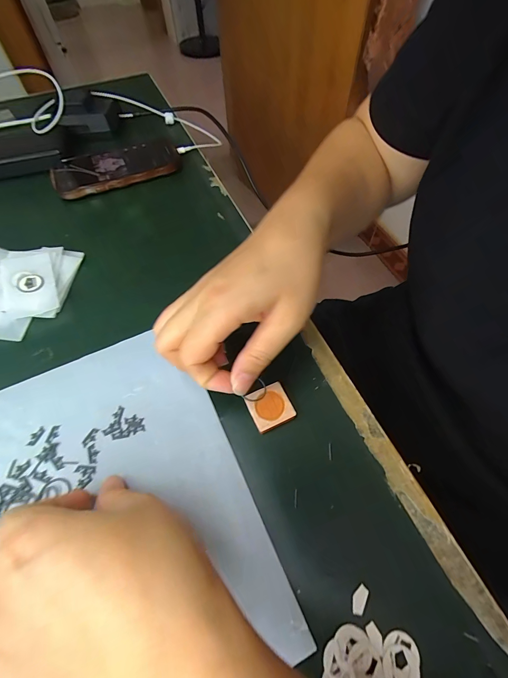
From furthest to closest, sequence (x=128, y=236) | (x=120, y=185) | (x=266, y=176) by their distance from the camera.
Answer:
(x=266, y=176) > (x=120, y=185) > (x=128, y=236)

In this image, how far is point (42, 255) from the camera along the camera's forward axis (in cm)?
31.4

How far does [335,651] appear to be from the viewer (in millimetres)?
163

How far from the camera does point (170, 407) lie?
238mm

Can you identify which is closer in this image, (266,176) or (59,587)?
(59,587)

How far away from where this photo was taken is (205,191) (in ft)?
1.25

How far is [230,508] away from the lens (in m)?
0.20

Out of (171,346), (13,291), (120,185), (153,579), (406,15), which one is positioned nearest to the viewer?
(153,579)

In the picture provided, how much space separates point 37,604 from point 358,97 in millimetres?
1086

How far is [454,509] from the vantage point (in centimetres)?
25.3

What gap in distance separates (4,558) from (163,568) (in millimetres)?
67

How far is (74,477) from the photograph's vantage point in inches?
8.47

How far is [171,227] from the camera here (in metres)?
0.35

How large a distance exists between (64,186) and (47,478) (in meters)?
0.33

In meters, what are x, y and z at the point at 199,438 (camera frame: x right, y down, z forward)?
(-0.038, 0.071, 0.225)

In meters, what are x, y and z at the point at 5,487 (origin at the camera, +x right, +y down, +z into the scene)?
(-0.165, 0.098, 0.214)

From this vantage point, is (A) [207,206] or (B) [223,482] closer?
(B) [223,482]

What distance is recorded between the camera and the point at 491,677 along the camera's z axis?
0.16 metres

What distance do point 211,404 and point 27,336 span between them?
17.8 cm

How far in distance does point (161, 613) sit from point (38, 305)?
0.27 meters

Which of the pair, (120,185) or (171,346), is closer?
(171,346)

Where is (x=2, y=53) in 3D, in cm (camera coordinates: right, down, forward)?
(-97.7, -111.1, 125.4)

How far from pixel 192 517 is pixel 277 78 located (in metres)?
1.28
